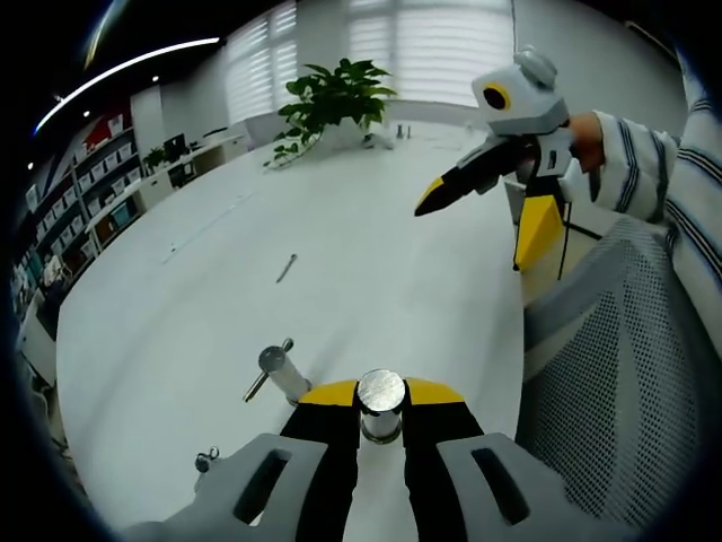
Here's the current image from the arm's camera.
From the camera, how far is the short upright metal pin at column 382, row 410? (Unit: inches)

3.4 in.

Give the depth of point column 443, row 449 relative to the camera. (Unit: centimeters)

5.4 cm.

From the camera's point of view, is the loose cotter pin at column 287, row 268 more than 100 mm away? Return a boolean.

True

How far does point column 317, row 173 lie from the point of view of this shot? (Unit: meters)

0.585 m.

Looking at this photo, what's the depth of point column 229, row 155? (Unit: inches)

90.7 in.

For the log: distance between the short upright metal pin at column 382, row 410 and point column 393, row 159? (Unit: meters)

0.704 m.

